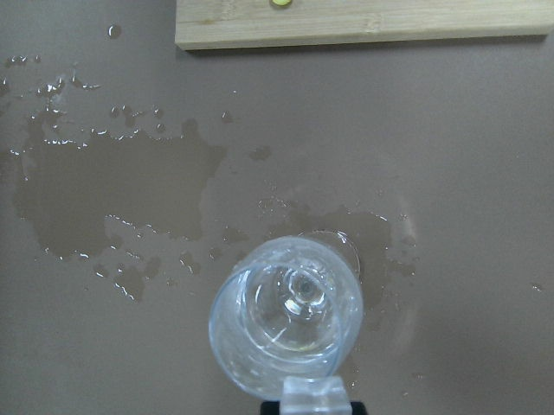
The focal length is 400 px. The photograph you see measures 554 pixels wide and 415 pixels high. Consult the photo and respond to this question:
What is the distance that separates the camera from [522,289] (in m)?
0.33

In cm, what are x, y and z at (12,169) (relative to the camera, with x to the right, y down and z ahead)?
(-29.7, -4.2, 44.6)

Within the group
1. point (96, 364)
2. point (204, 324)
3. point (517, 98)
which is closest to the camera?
point (517, 98)

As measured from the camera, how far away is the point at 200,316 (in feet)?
1.29

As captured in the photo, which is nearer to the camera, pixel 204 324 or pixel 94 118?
pixel 204 324

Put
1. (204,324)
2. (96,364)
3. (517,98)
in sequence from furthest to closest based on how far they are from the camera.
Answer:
(96,364) > (204,324) > (517,98)

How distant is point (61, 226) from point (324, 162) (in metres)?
0.29

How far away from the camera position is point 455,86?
1.133ft

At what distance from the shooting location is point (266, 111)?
382mm

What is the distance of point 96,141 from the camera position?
0.42 metres

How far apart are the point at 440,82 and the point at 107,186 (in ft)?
1.11

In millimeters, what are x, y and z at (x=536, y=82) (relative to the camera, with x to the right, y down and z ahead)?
(214, -103, 331)

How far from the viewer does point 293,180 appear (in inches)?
14.77

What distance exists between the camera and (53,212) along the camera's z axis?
1.423 feet

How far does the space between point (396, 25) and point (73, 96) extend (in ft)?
1.10

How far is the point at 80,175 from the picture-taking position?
427 mm

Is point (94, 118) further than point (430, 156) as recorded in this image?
Yes

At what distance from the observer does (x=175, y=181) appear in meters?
0.40

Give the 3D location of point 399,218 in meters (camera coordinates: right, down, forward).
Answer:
(0.107, 0.011, 0.354)

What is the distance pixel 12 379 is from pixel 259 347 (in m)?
0.40

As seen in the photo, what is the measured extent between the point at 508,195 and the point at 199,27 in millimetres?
316

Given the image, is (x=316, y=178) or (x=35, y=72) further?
(x=35, y=72)

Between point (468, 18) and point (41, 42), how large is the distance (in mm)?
433
